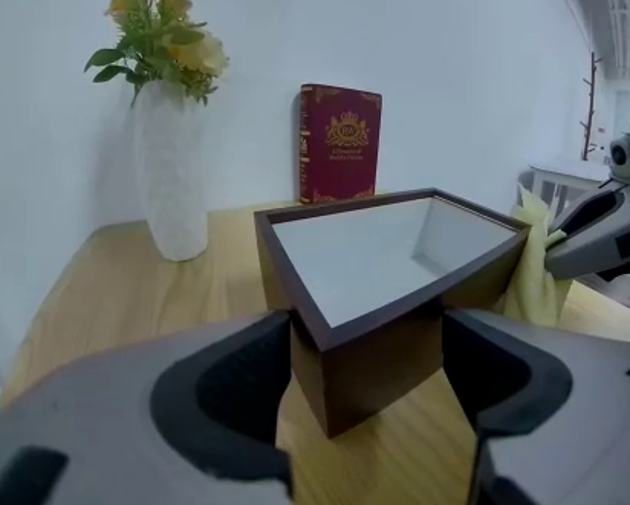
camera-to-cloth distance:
0.13 meters
